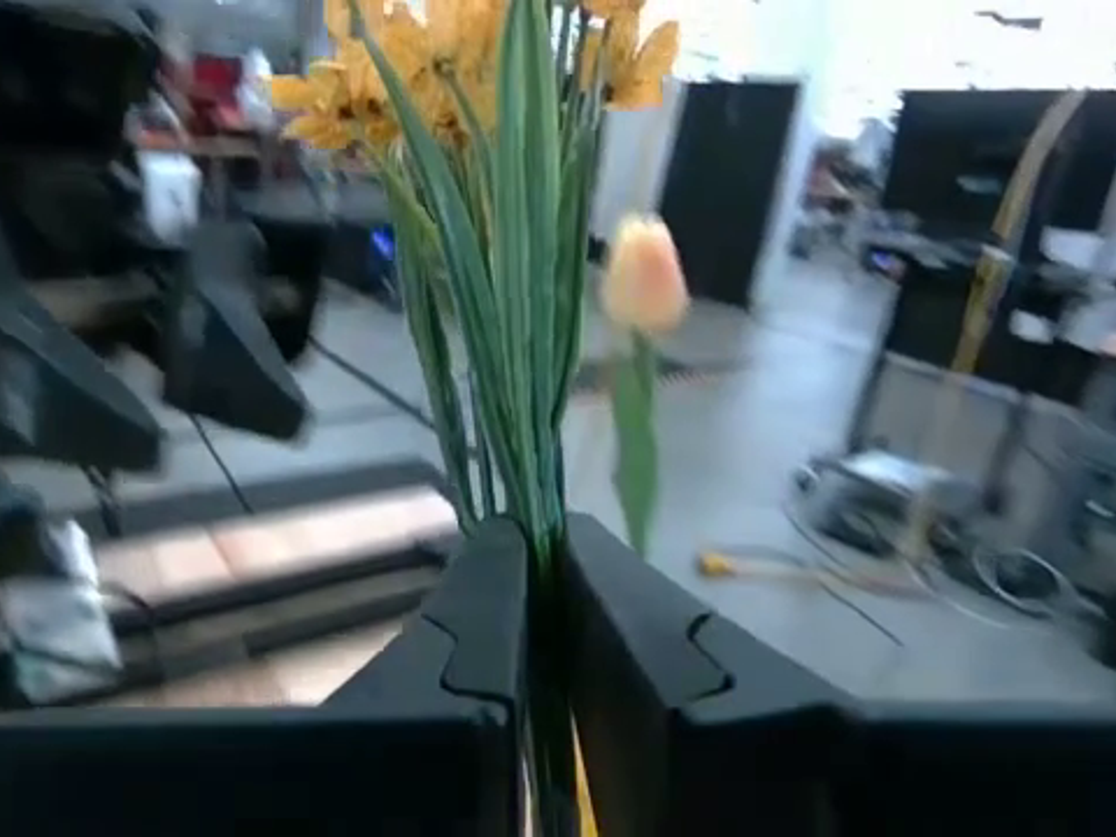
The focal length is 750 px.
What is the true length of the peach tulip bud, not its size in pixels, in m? 0.045
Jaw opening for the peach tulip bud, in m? 0.030
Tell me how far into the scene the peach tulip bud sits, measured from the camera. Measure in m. 0.297
